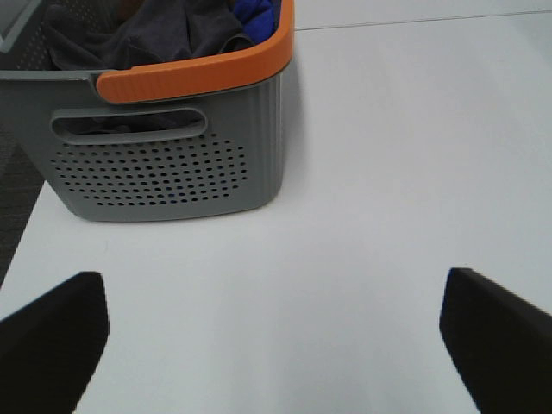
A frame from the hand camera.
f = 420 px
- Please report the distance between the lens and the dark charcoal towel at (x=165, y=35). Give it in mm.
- 549 mm.
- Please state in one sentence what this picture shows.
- The picture shows a grey plastic laundry basket with an orange rim section, holding dark and blue fabric, on a white surface.
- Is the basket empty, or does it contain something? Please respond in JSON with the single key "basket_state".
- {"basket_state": "contains something"}
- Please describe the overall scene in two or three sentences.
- A grey perforated basket with an orange band along part of its rim stands on a plain white surface and holds dark grey and blue fabric. The rest of the white surface is largely bare. Two dark gripper fingers extend into view from the lower left and lower right.
